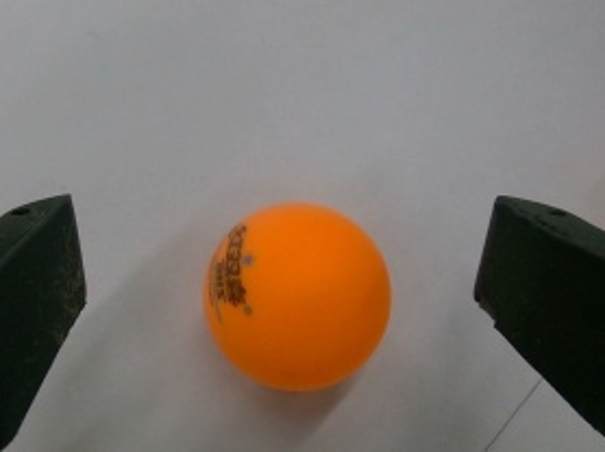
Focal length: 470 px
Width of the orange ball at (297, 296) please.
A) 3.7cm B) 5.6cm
A
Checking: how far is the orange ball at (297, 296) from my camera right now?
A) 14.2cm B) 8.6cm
B
